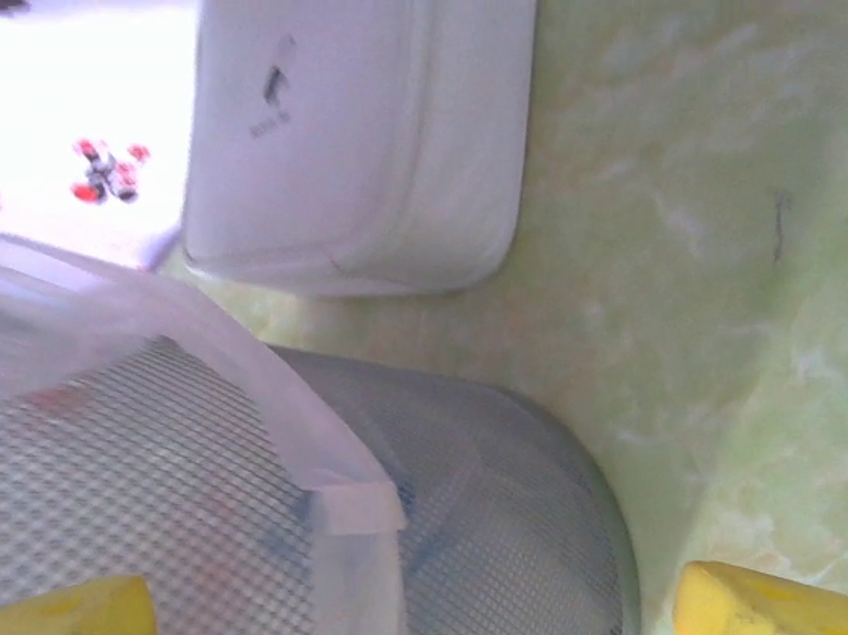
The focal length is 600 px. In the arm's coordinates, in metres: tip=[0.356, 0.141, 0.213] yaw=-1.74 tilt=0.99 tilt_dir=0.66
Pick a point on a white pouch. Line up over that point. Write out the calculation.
White pouch: pixel (358, 143)
Where the gripper would land: (809, 512)
Offset right in the image: about -0.144 m
Offset up in the image: about 0.180 m
Image right, in the arm's axes = (cos(yaw), sin(yaw)) = (cos(-1.74), sin(-1.74)) = (-0.168, -0.986)
Image up, in the arm's axes = (-sin(yaw), cos(yaw)) = (0.986, -0.168)
Move = offset right * image right + offset up * image up = -0.144 * (-0.168, -0.986) + 0.180 * (0.986, -0.168) = (0.202, 0.112) m
Target = tip + move = (0.356, 0.141) + (0.202, 0.112) = (0.558, 0.253) m
Length of the move = sqrt(0.202^2 + 0.112^2) = 0.231 m
Lined up already (within 0.02 m)? 0.231 >= 0.02, so no
